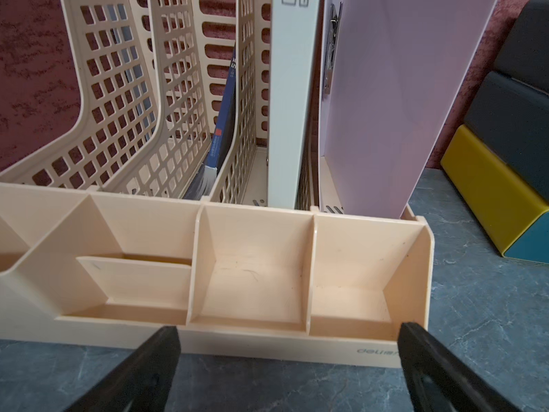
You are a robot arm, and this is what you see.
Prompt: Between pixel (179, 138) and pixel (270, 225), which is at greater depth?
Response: pixel (179, 138)

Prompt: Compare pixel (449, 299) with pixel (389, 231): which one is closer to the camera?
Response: pixel (389, 231)

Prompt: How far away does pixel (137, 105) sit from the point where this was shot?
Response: 33.9 centimeters

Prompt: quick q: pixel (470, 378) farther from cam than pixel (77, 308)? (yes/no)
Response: no

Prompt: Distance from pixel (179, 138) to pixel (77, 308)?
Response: 19.9 centimeters

